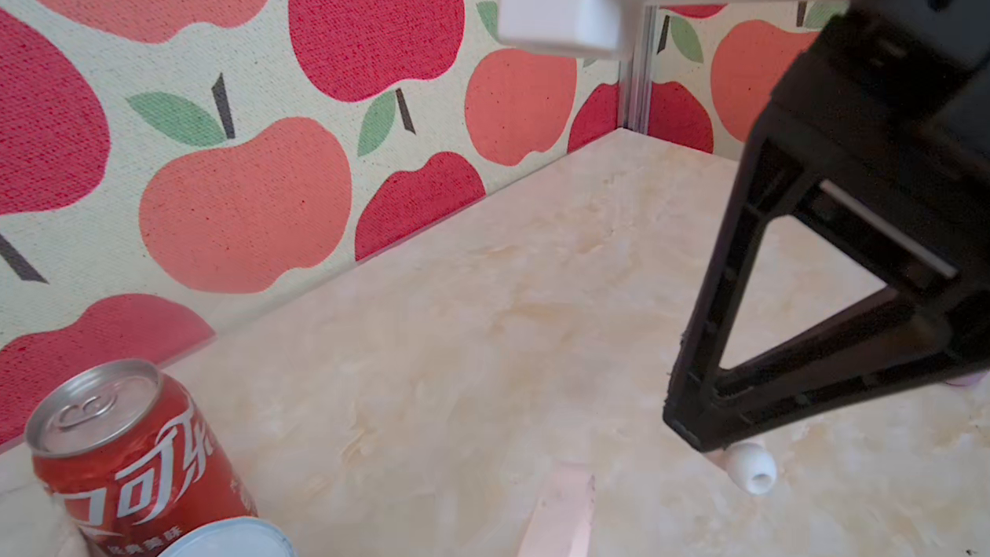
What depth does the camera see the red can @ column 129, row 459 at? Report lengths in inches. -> 8.8 in
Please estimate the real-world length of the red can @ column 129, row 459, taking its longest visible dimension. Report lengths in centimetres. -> 8.4 cm
